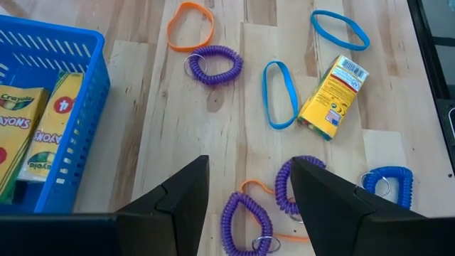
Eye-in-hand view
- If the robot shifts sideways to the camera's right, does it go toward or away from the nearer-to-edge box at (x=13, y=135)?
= away from
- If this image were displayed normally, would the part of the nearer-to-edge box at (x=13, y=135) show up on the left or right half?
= left
